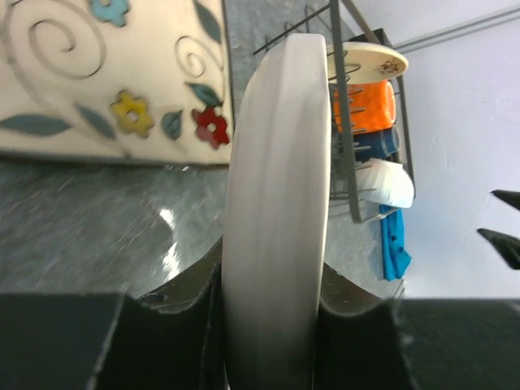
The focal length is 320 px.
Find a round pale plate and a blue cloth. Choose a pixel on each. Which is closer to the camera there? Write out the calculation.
Round pale plate: at (277, 205), depth ≈ 7.5 cm
Blue cloth: at (396, 259), depth ≈ 85.8 cm
Compare the depths: 7.5 < 85.8
Closer: round pale plate
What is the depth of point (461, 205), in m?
0.95
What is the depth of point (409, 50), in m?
0.98
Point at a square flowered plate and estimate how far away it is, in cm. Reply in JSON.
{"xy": [109, 80], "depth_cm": 21.4}
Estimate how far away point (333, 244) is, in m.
0.56
